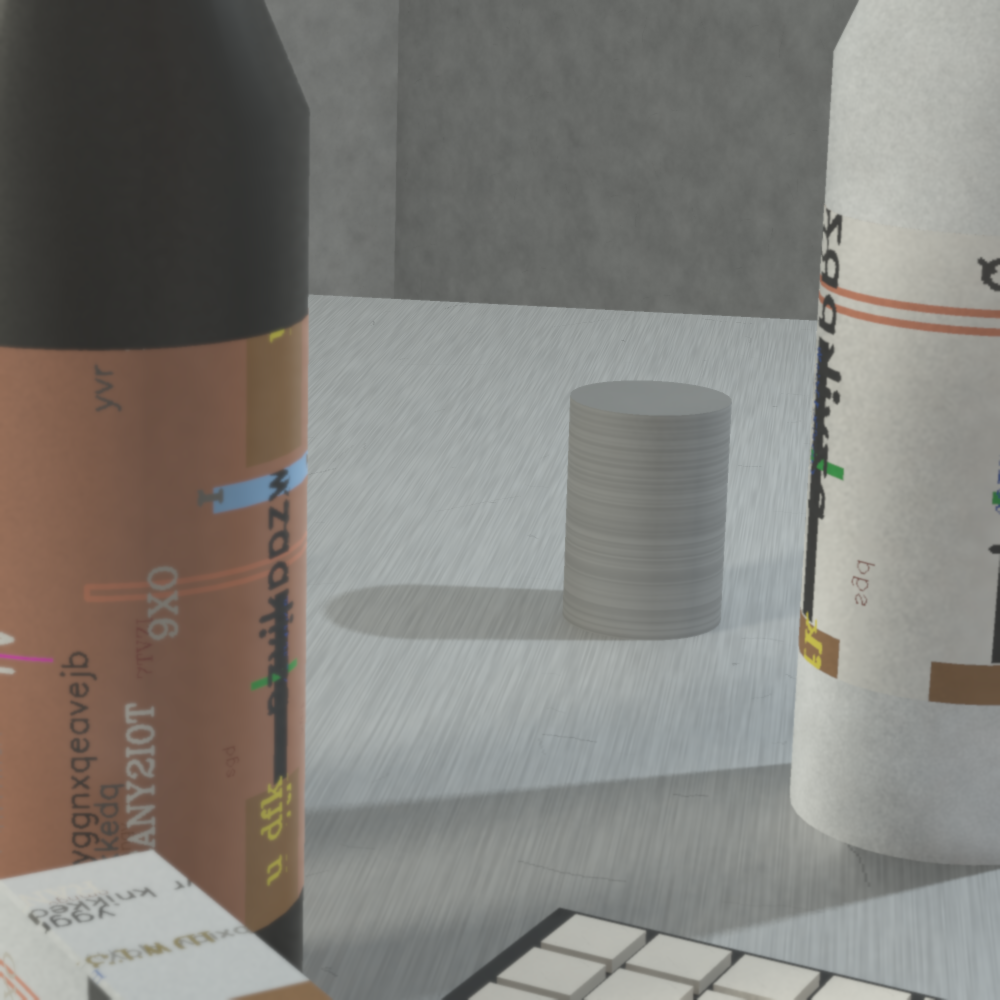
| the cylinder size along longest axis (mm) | 81 |
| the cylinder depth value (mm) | 765 |
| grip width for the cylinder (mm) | 48 |
